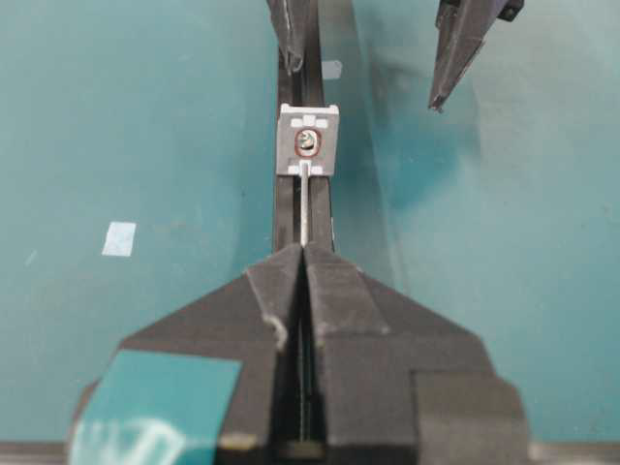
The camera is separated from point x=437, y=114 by 12.4 in.
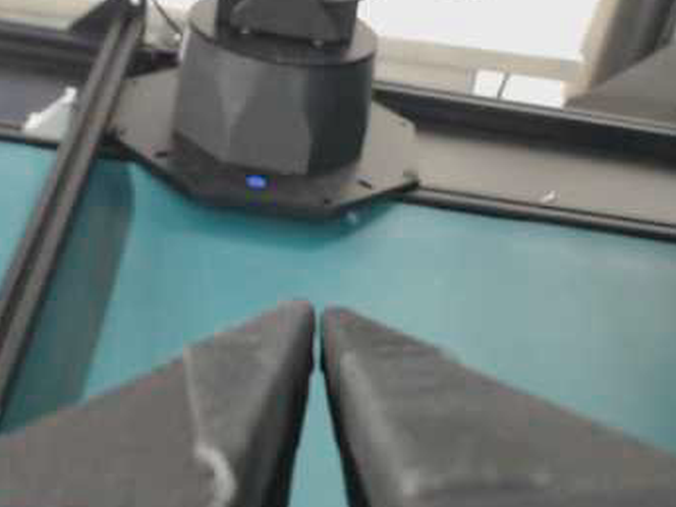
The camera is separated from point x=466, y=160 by 36.7 in.
